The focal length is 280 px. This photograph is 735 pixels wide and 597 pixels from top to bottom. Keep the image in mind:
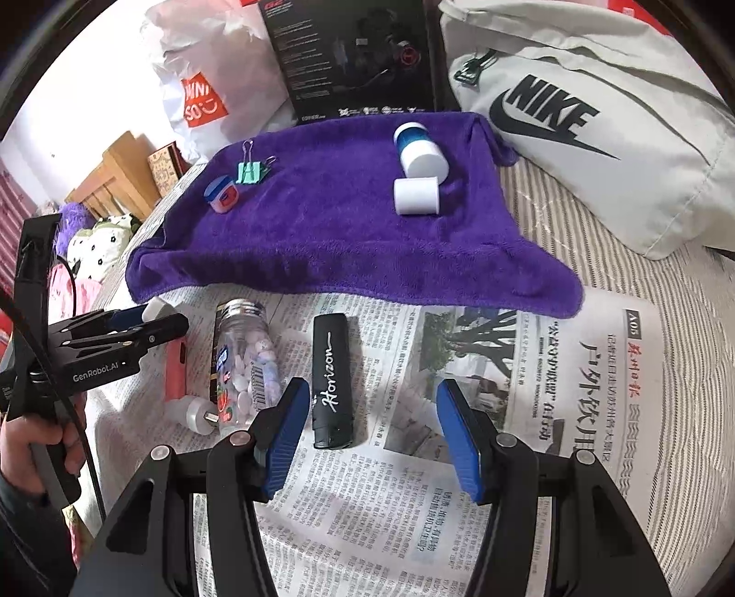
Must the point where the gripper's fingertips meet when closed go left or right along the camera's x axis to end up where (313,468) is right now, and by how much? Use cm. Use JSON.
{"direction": "left", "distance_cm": 3.4}

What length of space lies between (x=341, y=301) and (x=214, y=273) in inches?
4.43

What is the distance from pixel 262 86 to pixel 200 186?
0.174 metres

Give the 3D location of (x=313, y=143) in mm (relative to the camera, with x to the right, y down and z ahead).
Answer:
(-72, -201, 289)

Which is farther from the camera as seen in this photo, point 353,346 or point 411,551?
point 353,346

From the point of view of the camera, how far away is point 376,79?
0.268m

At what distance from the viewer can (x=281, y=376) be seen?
166 mm

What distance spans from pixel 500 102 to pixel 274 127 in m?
0.326

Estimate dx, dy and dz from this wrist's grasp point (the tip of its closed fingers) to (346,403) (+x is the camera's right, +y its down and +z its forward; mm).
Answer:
(-15, 11, 14)

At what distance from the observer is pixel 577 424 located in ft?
0.384

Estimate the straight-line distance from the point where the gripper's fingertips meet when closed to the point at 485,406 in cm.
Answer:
6.0

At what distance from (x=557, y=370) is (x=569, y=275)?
56mm

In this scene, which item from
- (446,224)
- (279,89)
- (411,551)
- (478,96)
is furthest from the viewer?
(279,89)

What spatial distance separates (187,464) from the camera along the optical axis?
63 mm

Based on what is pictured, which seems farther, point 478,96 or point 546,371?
point 478,96

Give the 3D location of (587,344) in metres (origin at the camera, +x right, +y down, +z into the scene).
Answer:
(0.130, 0.019, 0.135)

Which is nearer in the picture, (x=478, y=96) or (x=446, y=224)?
(x=446, y=224)

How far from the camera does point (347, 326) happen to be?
0.172 m

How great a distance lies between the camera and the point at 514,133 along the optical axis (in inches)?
8.35

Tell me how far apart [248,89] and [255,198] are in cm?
19.4

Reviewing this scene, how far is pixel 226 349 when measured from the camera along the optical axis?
14.0 cm

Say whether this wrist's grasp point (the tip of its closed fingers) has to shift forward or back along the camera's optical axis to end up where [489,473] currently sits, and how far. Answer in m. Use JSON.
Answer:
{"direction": "back", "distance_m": 0.065}

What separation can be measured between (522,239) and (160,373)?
28.0 cm

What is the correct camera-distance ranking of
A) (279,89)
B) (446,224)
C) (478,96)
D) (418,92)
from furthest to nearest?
(279,89) > (418,92) > (478,96) > (446,224)

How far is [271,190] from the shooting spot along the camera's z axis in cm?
26.5

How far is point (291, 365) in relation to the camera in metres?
0.169

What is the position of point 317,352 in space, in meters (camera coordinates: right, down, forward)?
(-0.032, 0.022, 0.158)
